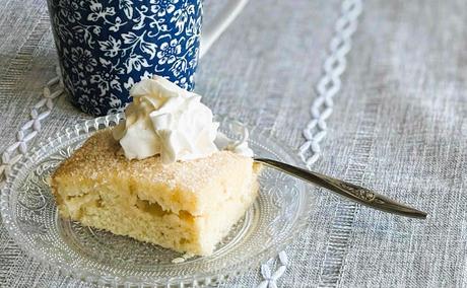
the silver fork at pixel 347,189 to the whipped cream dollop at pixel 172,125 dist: 3.7 inches
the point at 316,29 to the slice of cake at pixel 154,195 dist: 10.7 inches
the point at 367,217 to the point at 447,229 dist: 1.6 inches
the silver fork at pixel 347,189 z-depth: 25.6 inches
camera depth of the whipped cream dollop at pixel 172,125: 24.8 inches
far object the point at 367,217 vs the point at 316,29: the point at 316,29
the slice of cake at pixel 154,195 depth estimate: 23.9 inches
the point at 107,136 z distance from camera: 25.4 inches
